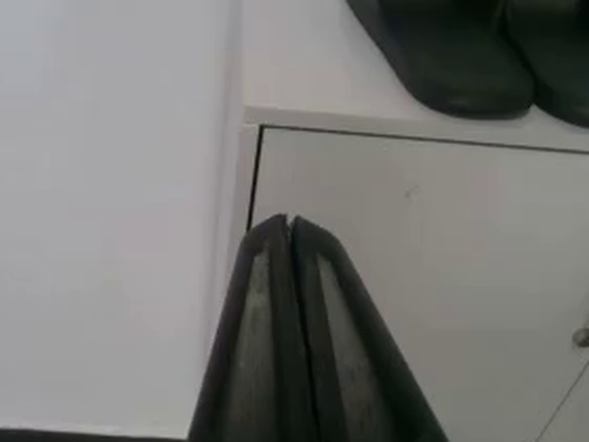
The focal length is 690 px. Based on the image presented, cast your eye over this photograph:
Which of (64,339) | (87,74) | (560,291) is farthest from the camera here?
(64,339)

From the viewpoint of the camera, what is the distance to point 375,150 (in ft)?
1.25

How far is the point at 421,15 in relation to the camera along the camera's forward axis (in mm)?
461

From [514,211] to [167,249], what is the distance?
48.8cm

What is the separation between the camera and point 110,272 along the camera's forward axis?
0.83 meters

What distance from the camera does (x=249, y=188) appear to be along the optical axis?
38.2 centimetres

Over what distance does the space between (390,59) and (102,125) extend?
388mm

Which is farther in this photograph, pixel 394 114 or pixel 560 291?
pixel 560 291

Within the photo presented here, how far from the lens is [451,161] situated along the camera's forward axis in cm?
39.4

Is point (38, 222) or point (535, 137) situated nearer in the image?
point (535, 137)

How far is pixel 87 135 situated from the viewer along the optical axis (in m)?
0.72

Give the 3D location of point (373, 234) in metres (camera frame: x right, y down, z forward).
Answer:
(0.046, 0.009, 0.420)

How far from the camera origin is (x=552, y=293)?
47.4 centimetres

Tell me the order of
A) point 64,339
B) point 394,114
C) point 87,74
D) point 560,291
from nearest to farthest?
point 394,114, point 560,291, point 87,74, point 64,339

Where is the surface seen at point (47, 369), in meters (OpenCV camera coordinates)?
(-0.354, 0.212, 0.931)

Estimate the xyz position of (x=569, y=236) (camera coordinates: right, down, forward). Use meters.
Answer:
(0.169, 0.011, 0.442)

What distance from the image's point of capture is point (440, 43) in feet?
1.42

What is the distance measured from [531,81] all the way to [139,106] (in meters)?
0.42

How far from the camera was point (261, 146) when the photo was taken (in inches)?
14.65

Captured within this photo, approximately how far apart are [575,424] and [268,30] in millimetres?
407

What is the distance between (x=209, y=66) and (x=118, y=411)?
0.57m

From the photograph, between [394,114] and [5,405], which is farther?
[5,405]

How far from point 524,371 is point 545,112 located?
0.694 feet
